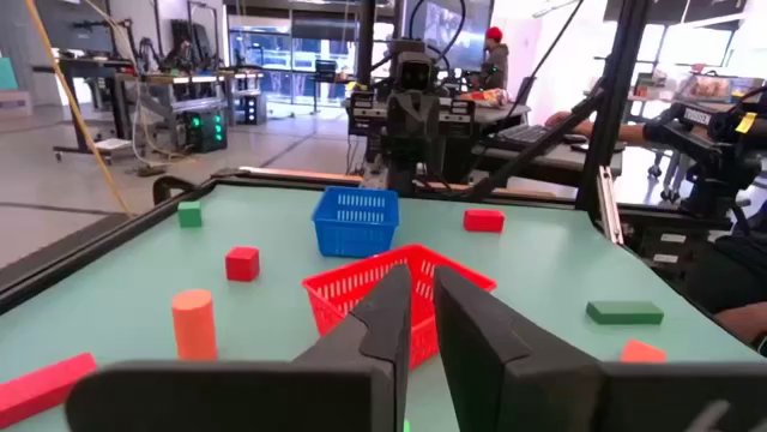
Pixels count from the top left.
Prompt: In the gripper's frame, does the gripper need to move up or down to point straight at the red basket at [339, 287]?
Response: down

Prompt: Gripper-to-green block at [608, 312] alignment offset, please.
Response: right: 22.7 centimeters and down: 18.0 centimeters

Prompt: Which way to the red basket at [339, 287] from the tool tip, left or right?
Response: left

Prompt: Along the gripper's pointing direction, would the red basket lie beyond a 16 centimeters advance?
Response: yes

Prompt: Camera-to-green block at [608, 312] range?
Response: 41.4 centimeters

